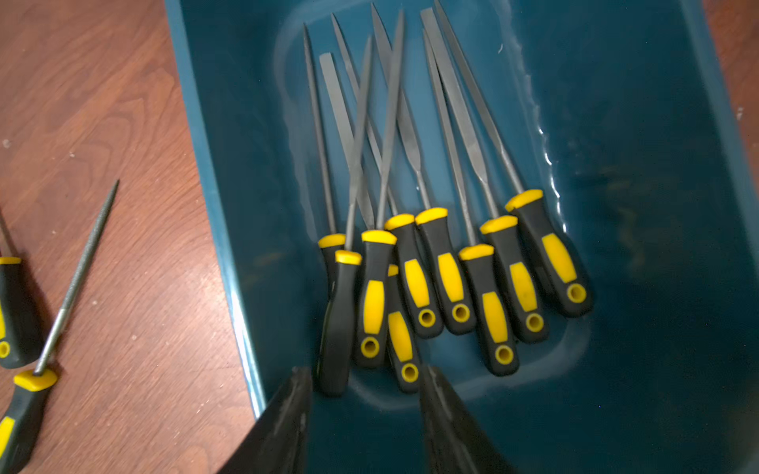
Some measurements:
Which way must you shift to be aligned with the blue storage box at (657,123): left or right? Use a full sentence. With respect to the fingers, the blue storage box at (657,123) is located on the right.
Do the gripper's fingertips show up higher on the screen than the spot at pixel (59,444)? Yes.
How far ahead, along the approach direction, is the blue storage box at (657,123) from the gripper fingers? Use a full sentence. Looking down the gripper's axis, the fingertips are behind the blue storage box at (657,123) by 4.2 centimetres.
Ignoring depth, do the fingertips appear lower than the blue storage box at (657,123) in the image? Yes.
